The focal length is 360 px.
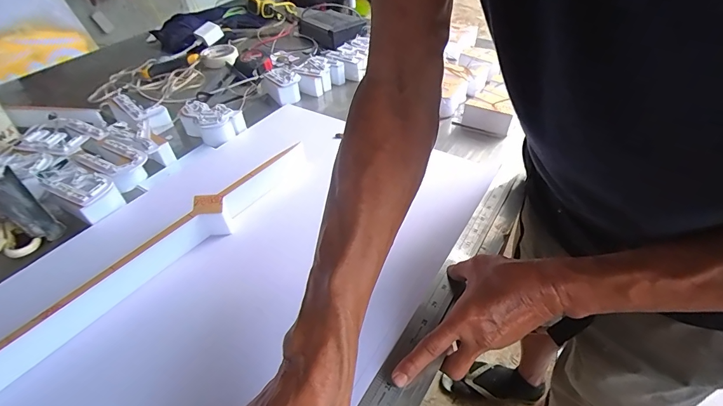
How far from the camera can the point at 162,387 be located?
0.414m

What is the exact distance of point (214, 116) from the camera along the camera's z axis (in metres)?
0.639

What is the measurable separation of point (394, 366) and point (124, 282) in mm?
314

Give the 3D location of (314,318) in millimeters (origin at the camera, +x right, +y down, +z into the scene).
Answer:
(-32, 80, 249)

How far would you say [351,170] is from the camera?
0.283 metres

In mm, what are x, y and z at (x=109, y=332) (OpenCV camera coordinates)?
(-276, 142, 394)

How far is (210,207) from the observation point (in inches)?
18.49

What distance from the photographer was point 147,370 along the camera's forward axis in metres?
0.407

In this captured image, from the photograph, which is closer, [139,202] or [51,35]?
[139,202]

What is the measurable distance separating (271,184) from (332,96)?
0.338 meters

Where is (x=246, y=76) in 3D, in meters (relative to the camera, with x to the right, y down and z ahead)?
(-0.263, -0.291, 0.827)

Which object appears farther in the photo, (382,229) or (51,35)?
(51,35)

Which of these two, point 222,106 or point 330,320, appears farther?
point 222,106

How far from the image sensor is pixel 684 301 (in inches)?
10.47

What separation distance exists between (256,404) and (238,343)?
0.262 meters

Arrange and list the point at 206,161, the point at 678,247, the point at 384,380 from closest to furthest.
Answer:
1. the point at 678,247
2. the point at 384,380
3. the point at 206,161

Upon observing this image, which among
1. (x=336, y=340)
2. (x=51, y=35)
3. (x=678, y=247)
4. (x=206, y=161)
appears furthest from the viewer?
(x=51, y=35)

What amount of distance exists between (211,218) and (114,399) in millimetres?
218

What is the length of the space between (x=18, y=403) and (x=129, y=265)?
150mm

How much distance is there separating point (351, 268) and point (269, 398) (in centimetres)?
9.9

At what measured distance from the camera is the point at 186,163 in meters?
0.619

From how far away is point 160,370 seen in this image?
16.41 inches

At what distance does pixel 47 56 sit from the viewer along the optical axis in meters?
1.552
